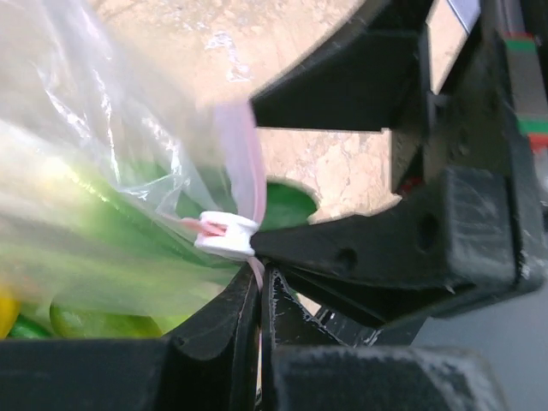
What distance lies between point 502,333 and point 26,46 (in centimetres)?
66.4

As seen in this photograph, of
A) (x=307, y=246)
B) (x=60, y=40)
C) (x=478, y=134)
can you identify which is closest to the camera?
(x=478, y=134)

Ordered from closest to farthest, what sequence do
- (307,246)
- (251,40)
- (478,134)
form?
(478,134) → (307,246) → (251,40)

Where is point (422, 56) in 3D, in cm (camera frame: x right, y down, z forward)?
(5.8, -5.8, 14.3)

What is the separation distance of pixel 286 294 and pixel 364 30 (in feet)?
0.328

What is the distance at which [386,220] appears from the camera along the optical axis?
0.096m

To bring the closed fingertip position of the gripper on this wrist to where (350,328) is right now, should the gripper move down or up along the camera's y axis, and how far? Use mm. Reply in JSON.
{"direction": "down", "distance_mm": 116}

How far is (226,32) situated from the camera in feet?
1.286

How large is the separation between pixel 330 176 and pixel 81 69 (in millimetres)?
272

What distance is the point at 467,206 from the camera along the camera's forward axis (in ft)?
0.242

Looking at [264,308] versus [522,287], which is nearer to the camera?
[522,287]

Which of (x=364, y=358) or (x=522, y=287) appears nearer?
(x=364, y=358)

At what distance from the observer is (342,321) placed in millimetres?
418

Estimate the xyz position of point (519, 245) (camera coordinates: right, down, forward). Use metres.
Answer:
(0.047, 0.008, 0.069)

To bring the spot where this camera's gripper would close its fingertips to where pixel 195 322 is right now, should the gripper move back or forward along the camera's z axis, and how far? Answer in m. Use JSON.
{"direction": "back", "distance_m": 0.062}

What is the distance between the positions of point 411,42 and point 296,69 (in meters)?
0.048

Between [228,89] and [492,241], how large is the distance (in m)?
0.354

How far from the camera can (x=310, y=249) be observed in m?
0.121

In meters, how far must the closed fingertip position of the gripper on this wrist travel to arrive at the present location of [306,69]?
0.085

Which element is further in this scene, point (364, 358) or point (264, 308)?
point (264, 308)

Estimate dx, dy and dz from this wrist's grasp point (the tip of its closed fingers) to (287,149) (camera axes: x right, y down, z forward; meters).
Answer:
(0.019, -0.087, 0.263)

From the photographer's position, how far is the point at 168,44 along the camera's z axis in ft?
1.198

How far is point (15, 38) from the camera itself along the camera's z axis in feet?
1.023

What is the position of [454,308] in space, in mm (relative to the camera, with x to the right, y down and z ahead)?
(50, 29, 101)

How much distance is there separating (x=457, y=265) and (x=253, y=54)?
38.1 cm

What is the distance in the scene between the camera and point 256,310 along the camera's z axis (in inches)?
4.10

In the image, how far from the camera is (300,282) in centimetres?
14.3
